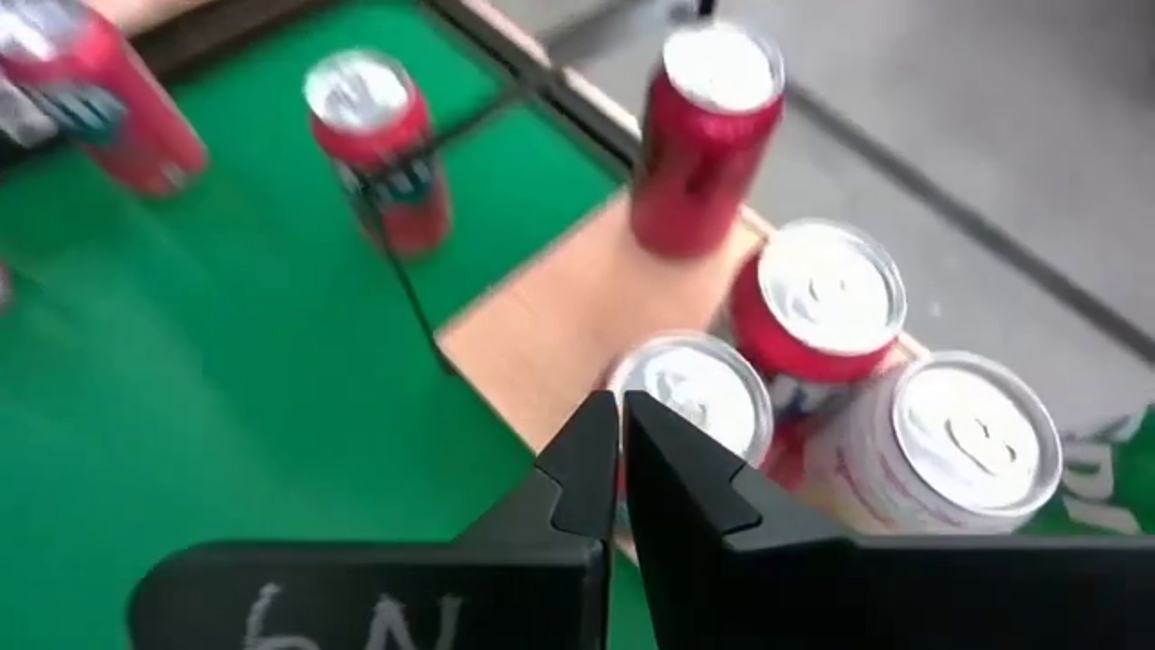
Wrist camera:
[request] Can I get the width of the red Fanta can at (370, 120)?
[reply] ~5.6 centimeters.
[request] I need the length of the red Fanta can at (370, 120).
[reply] ~12.9 centimeters.
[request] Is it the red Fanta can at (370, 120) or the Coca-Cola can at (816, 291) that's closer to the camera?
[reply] The Coca-Cola can.
